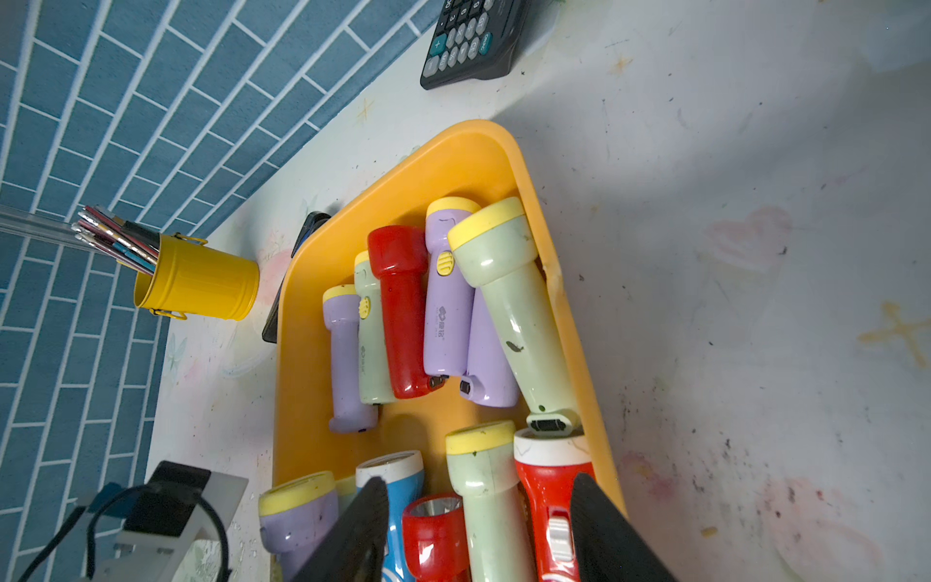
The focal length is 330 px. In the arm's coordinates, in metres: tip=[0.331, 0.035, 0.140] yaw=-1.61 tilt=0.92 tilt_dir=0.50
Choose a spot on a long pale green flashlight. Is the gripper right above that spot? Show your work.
Long pale green flashlight: pixel (519, 312)
Going straight down, the gripper lands at: (566, 455)
Offset right in the image ≈ -0.016 m
Offset up in the image ≈ 0.067 m
Image right, in the arm's axes = (cos(yaw), sin(yaw)) = (cos(-1.61), sin(-1.61)) = (-0.039, -0.999)
Image up, in the arm's axes = (-sin(yaw), cos(yaw)) = (0.999, -0.039)
Move = offset right × image right + offset up × image up = -0.016 × (-0.039, -0.999) + 0.067 × (0.999, -0.039) = (0.068, 0.013) m
Target = tip + move = (0.331, 0.035) + (0.068, 0.013) = (0.399, 0.048) m
Distance to move = √(0.068² + 0.013²) = 0.069 m
Lined up (within 0.02 m)? 0.069 ≥ 0.02, so no
